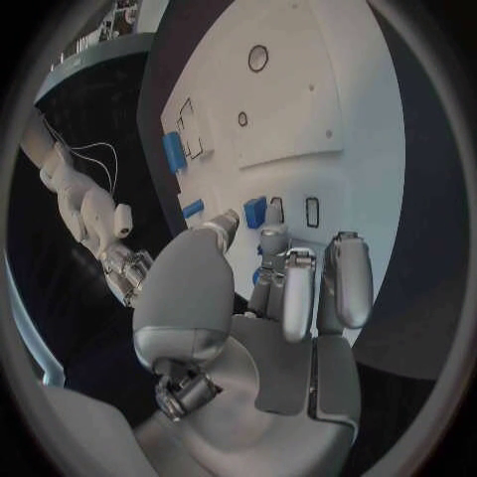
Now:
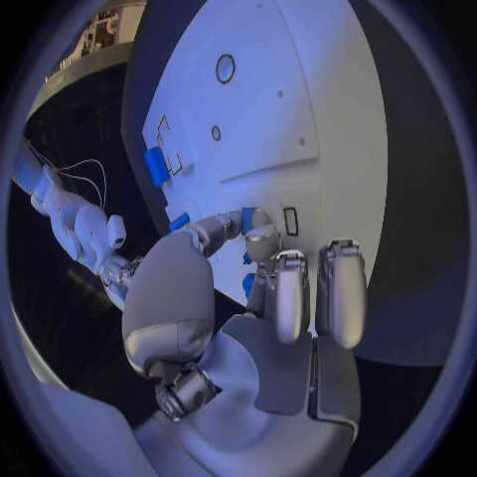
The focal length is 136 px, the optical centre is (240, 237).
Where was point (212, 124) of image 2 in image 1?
[239, 110]
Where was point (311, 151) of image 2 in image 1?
[337, 144]
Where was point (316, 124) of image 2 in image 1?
[342, 120]
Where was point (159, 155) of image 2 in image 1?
[177, 140]
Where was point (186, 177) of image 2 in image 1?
[203, 164]
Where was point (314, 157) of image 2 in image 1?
[339, 150]
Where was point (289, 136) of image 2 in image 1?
[317, 128]
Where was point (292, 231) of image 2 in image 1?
[313, 222]
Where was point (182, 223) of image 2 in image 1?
[195, 210]
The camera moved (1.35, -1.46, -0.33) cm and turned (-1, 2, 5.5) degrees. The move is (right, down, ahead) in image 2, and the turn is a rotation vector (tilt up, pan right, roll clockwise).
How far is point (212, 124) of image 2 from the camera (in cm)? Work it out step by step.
Same point in image 1: (239, 110)
Lens distortion: too large to triangulate
Estimated depth ~ 12.3 cm
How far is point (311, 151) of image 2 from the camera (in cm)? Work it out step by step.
Same point in image 1: (337, 144)
Lens distortion: too large to triangulate
Estimated depth ~ 8.3 cm
